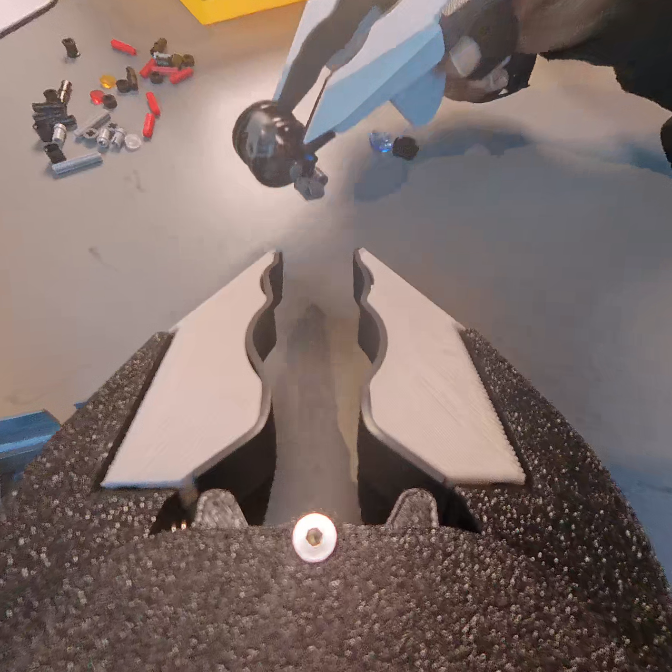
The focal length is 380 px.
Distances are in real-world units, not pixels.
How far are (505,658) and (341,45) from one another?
20.1 centimetres

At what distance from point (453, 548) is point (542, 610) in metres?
0.01

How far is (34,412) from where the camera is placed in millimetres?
126

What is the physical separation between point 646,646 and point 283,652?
0.04m

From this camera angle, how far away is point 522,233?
221 mm

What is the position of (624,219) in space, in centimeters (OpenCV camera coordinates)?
(18.0, -7.6, 23.8)

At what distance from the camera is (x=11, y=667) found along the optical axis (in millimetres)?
45

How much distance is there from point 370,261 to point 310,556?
3.50 inches

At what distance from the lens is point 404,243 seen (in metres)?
0.21

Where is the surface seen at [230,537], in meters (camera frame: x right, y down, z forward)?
(-0.014, 0.026, 0.055)

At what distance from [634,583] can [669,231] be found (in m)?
0.27

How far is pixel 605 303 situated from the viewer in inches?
8.36

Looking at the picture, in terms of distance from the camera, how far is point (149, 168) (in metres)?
0.20

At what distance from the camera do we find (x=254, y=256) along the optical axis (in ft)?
0.62

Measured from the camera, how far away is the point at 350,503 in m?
0.16

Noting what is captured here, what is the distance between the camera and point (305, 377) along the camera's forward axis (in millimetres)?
172

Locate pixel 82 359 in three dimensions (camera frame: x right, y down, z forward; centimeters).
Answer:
(-10.7, 0.8, 15.9)

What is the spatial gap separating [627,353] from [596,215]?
0.09 meters
